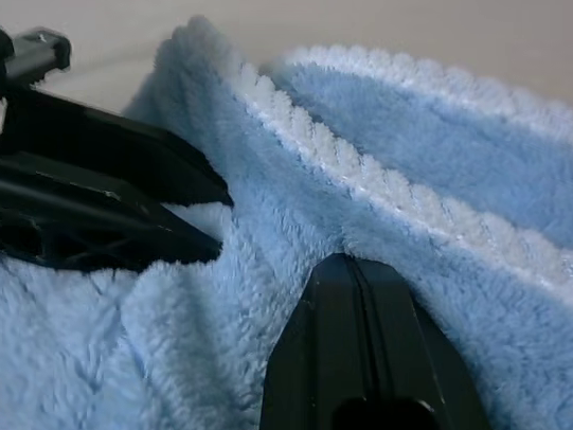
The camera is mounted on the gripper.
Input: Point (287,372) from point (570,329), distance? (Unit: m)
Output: 0.04
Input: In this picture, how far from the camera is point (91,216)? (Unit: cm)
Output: 9
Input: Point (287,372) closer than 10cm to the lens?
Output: yes
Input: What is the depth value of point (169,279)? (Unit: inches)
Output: 3
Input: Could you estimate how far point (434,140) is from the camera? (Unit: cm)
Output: 9
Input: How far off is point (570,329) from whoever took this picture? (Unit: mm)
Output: 60
